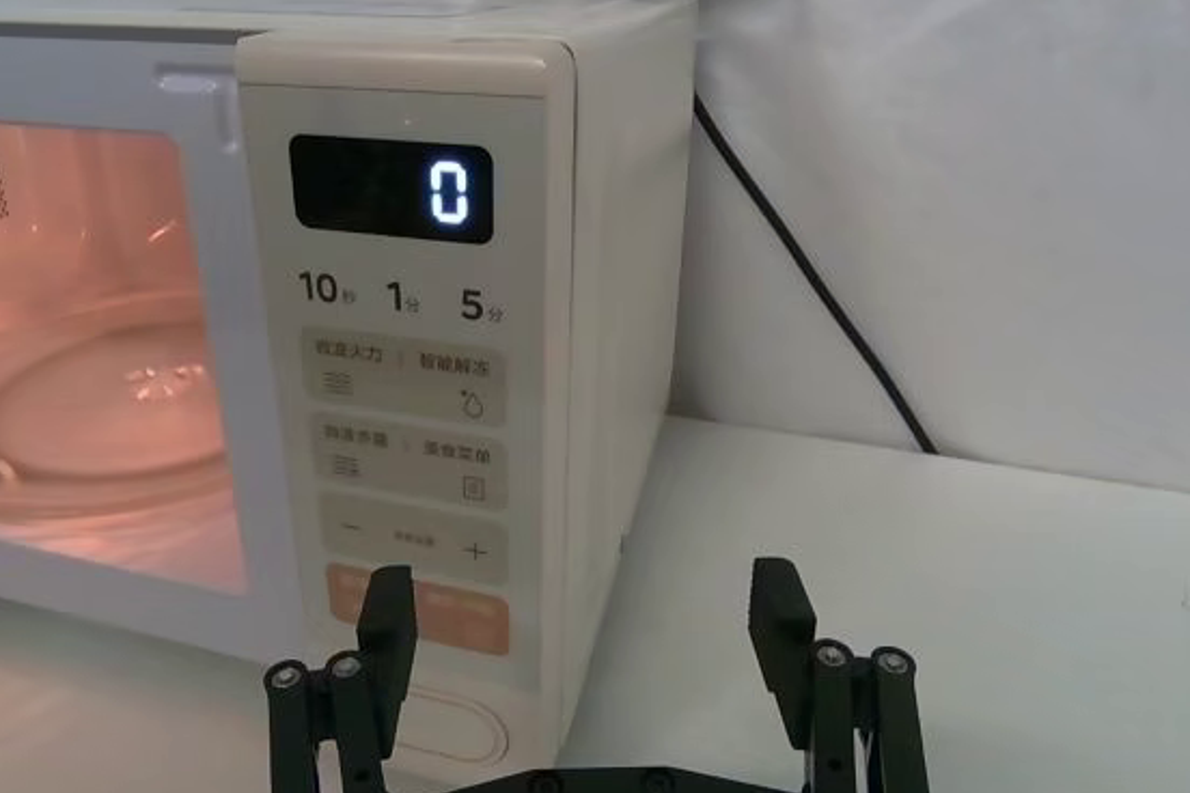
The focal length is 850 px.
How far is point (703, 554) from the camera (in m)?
0.423
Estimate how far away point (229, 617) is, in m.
0.285
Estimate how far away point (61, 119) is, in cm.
22.4
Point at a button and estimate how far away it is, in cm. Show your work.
Pixel: (464, 548)
Opposite edges: (322, 519), (508, 556)
Size in the image = √((508 − 322)² + (556 − 519)²) = 190 px
Real size ≈ 5.8 cm
Depth = focal length × real size / size in the image = 850 × 5.8 / 190 = 25.9 cm
